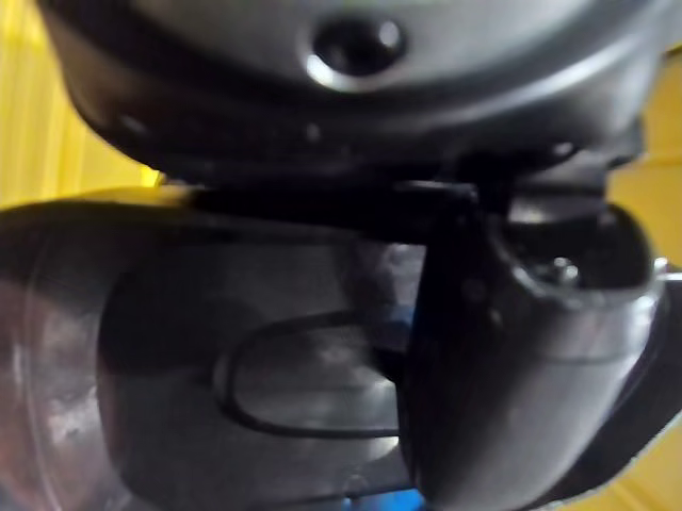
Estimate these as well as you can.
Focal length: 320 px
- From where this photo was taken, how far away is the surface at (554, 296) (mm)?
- around 45 mm
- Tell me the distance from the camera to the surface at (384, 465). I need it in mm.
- around 103 mm
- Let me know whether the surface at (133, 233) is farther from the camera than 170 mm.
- no
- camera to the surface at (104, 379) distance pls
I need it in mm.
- around 80 mm
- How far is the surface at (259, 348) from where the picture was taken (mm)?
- around 83 mm
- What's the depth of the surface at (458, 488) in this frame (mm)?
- around 70 mm
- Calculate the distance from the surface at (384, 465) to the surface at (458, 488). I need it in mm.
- around 38 mm
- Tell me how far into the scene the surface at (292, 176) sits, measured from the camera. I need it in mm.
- around 60 mm
